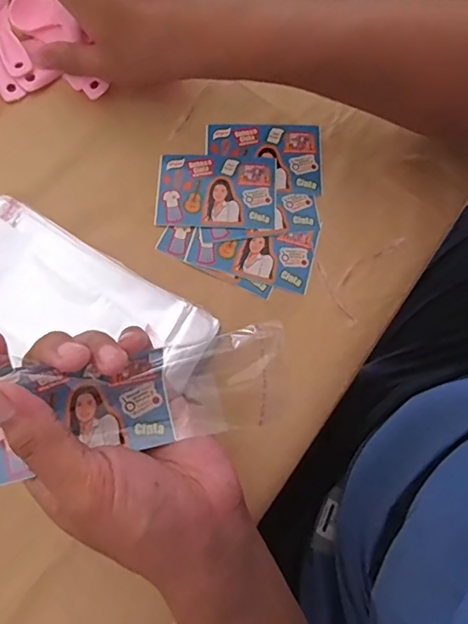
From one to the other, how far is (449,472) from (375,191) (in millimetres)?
215

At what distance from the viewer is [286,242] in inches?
13.88

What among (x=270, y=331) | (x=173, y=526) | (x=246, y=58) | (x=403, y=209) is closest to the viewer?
(x=173, y=526)

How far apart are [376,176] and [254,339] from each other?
0.189 metres

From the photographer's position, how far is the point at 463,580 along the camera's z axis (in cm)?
29.9

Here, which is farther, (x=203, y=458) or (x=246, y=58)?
(x=246, y=58)

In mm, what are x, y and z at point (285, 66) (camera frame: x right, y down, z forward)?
(33, -159, 294)

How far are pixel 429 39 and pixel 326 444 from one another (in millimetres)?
398

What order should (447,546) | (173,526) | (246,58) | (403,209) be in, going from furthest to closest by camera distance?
(403,209) > (447,546) > (246,58) > (173,526)

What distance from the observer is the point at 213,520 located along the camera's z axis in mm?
245

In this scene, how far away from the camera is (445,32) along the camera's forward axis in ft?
0.902

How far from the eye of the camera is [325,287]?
1.127 feet

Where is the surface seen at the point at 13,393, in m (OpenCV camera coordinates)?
(-0.096, 0.035, 0.212)

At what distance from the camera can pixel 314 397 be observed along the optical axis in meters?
0.333

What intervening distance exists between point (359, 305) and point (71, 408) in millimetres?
202

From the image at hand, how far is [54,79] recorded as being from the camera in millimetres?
368

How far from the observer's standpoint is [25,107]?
14.46 inches

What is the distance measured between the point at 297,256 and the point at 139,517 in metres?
0.204

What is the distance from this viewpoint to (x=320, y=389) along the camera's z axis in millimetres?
333

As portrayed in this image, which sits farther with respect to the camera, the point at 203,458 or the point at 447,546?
the point at 447,546

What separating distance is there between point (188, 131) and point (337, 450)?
36.0 cm

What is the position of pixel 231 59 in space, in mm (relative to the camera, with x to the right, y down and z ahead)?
(-2, -160, 286)

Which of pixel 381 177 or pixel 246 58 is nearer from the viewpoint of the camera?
pixel 246 58
